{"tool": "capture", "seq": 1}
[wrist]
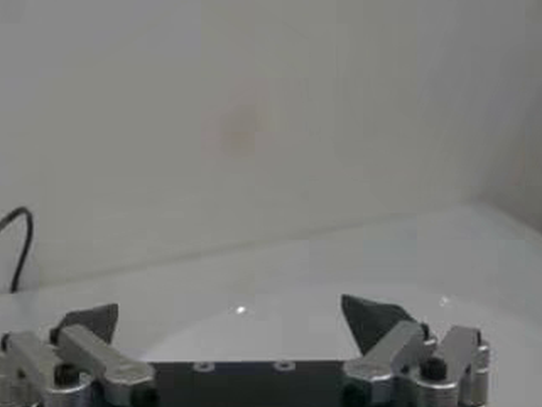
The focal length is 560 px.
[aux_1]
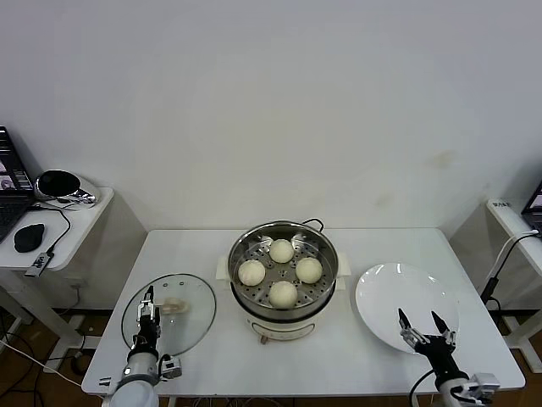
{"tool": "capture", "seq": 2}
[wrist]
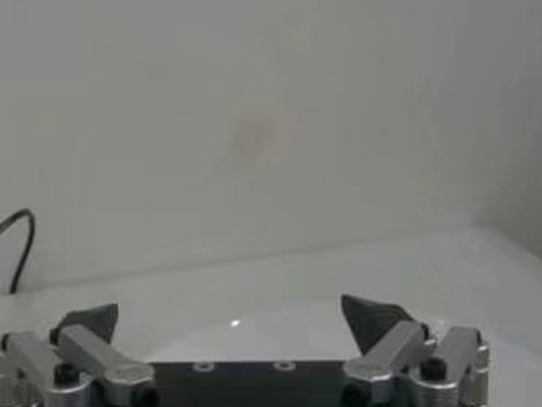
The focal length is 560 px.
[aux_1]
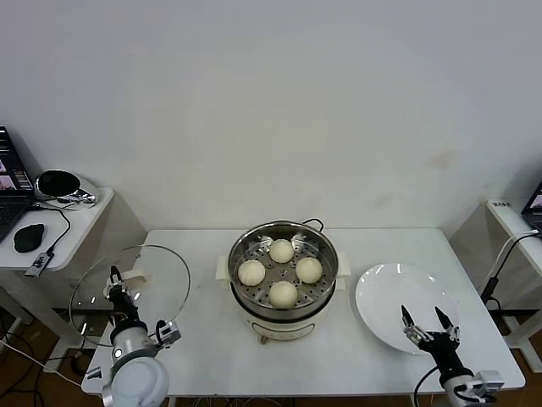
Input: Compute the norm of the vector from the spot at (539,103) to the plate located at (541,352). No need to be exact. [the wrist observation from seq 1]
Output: Just about 403 mm.
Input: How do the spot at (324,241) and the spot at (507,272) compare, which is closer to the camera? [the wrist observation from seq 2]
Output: The spot at (507,272), it seems.
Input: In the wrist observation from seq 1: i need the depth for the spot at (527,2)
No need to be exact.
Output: 650 mm from the camera.
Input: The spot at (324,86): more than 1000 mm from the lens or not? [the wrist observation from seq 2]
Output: no
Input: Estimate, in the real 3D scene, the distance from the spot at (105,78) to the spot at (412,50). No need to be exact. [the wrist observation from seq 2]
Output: About 348 mm.
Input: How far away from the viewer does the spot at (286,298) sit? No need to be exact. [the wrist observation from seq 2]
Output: Depth: 578 mm.
